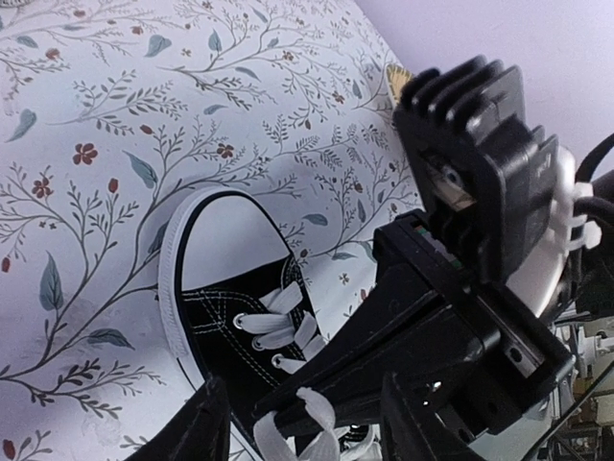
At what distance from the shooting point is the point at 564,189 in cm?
5.9

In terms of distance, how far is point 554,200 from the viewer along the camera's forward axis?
0.204 ft

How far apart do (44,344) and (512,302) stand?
0.712 feet

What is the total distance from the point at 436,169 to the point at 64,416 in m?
0.200

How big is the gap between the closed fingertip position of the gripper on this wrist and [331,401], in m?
0.012

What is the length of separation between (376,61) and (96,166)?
0.437 metres

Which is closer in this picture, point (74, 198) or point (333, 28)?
point (74, 198)

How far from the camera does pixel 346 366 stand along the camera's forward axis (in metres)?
0.105

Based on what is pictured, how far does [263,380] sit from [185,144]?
0.546 ft

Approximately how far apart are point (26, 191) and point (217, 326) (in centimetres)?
13.8

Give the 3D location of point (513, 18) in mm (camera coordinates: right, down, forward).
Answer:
(359, -354, 402)

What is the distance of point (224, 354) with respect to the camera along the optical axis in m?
0.162

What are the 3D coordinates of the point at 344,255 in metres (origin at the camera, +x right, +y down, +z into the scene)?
(0.035, 0.026, 0.282)

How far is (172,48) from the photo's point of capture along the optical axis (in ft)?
0.777

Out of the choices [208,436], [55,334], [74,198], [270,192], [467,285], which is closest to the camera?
[208,436]

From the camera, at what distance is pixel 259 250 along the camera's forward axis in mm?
183

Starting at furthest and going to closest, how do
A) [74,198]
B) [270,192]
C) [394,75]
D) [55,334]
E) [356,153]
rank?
[394,75] → [356,153] → [270,192] → [74,198] → [55,334]

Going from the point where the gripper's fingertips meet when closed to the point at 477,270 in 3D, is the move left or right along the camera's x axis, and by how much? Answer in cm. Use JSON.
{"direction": "right", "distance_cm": 4.5}

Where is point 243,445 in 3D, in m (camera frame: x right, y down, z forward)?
(-0.037, 0.133, 0.166)

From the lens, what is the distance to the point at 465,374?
3.92 inches

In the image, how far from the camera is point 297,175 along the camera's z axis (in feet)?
0.913

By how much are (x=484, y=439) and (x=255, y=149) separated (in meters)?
0.471

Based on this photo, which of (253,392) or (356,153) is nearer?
(253,392)

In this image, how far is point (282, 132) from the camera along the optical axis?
0.285m

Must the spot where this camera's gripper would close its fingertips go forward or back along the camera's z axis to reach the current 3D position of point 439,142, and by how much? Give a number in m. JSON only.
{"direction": "back", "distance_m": 0.032}

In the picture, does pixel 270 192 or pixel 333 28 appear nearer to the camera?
pixel 270 192

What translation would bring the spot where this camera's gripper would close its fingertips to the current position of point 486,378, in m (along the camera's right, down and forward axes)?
(0.069, 0.006, 0.008)
